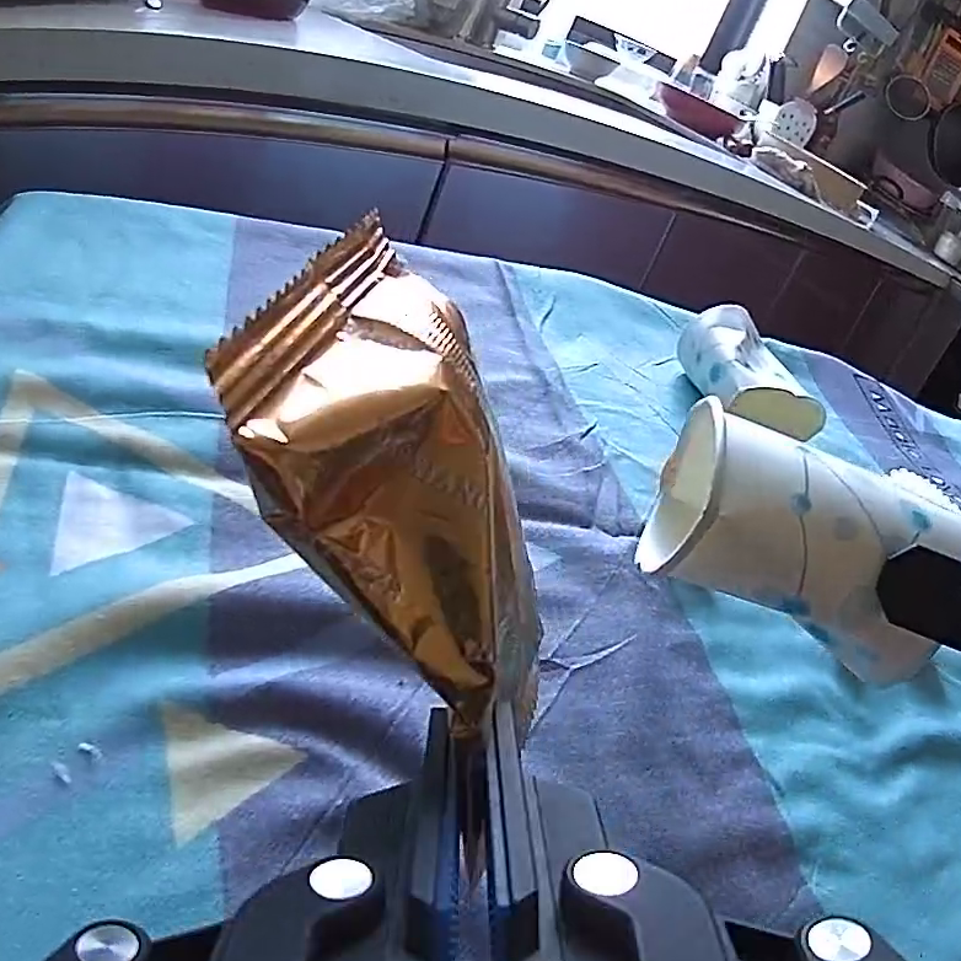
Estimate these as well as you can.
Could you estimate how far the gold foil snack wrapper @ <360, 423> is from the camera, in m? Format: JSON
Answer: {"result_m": 0.092}
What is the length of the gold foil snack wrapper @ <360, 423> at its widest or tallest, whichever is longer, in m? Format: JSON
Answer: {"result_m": 0.068}
